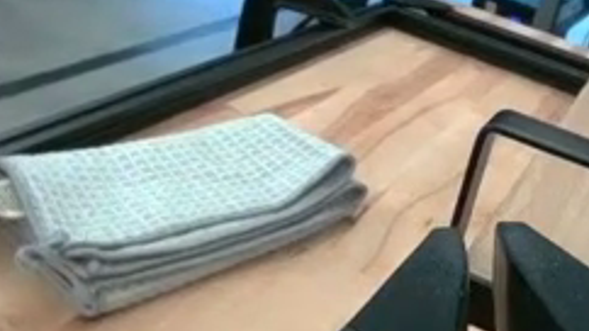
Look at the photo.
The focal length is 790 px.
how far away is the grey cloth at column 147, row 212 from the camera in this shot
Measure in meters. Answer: 0.374 m.
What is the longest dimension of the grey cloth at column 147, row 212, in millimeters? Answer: 179 mm.
